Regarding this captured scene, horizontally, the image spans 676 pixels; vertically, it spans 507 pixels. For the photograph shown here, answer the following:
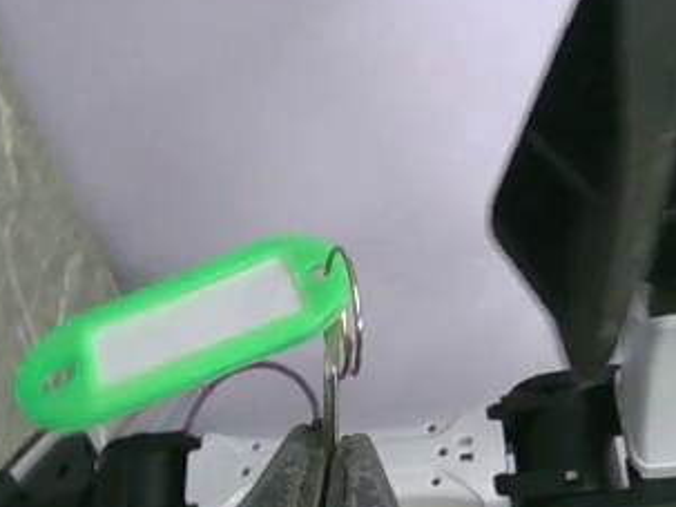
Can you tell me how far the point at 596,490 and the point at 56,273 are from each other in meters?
0.469

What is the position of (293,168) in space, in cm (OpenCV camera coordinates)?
(-3.7, -7.1, 83.3)

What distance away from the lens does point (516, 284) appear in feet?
2.708

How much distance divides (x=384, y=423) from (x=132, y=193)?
31.3cm

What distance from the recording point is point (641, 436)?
0.493m

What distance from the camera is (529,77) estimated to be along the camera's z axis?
0.765 metres

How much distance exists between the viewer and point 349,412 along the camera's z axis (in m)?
0.908

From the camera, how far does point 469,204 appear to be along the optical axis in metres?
0.811

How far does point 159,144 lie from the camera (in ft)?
2.793

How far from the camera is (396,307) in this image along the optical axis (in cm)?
85.8

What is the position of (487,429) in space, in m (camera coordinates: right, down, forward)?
(0.089, 0.105, 0.566)

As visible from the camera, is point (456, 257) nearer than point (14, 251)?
No

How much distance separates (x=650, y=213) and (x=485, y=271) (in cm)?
66.3

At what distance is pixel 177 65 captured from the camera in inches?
32.39

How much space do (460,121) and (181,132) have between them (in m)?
0.239

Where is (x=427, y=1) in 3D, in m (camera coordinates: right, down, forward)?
(0.070, -0.194, 0.761)

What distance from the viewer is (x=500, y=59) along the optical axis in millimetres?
764

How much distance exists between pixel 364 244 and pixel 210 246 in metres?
0.142

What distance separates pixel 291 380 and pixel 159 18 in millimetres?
343
